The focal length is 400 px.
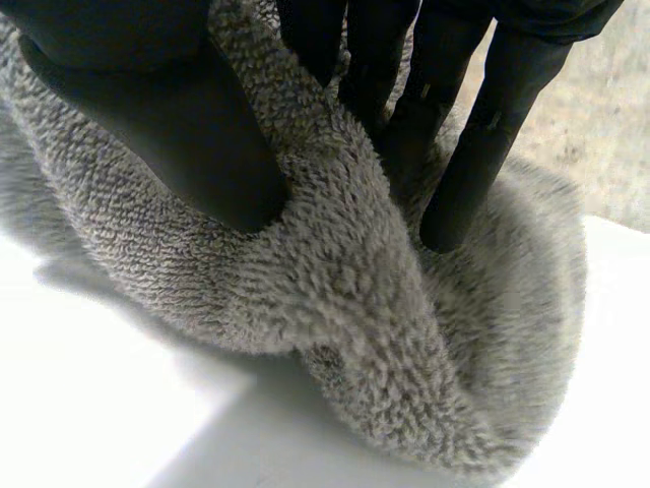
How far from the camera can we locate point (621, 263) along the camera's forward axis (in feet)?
1.19

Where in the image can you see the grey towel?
(335,305)

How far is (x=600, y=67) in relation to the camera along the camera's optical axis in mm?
522

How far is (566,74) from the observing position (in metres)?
0.54

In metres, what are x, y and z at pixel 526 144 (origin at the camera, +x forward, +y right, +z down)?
(0.585, 0.302, -0.141)

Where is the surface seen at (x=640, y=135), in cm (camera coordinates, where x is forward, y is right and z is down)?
(52.0, 41.9, -13.8)

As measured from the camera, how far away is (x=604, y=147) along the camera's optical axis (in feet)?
1.78

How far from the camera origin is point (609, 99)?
1.724 feet

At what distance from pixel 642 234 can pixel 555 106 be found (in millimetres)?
210

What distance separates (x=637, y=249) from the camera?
43.4 cm

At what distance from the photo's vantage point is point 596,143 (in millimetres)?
545

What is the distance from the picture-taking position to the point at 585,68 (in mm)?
530
